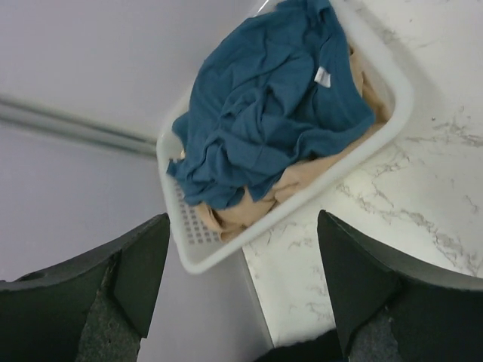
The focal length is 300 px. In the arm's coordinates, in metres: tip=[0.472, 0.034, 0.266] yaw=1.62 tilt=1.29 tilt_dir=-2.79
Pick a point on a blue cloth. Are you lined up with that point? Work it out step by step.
Blue cloth: at (259, 117)
Where the gripper would land if lowered straight down: (408, 243)
Gap right in the image ≈ -0.086 m
Gap up in the image ≈ 0.129 m
Image right, in the arm's axes = (cos(yaw), sin(yaw)) = (cos(1.62), sin(1.62)) = (-0.049, 0.999)
Image up, in the arm's axes = (-sin(yaw), cos(yaw)) = (-0.999, -0.049)
Move = gap right * image right + gap up * image up = -0.086 * (-0.049, 0.999) + 0.129 * (-0.999, -0.049) = (-0.125, -0.092) m
New position = tip + move = (0.472, 0.034) + (-0.125, -0.092) = (0.347, -0.058) m
Length of the move = sqrt((-0.125)^2 + (-0.092)^2) = 0.155 m
Lined up (within 0.02 m)? 0.155 >= 0.02, so no
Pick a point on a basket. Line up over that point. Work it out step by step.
Basket: at (201, 249)
Where the gripper would land if lowered straight down: (408, 243)
Gap right in the image ≈ -0.253 m
Gap up in the image ≈ 0.000 m
Image right, in the arm's axes = (cos(yaw), sin(yaw)) = (cos(1.62), sin(1.62)) = (-0.049, 0.999)
Image up, in the arm's axes = (-sin(yaw), cos(yaw)) = (-0.999, -0.049)
Move = gap right * image right + gap up * image up = -0.253 * (-0.049, 0.999) + 0.000 * (-0.999, -0.049) = (0.012, -0.253) m
New position = tip + move = (0.472, 0.034) + (0.012, -0.253) = (0.484, -0.219) m
Length of the move = sqrt(0.012^2 + (-0.253)^2) = 0.253 m
Lined up to begin with (within 0.02 m)? 0.253 >= 0.02, so no
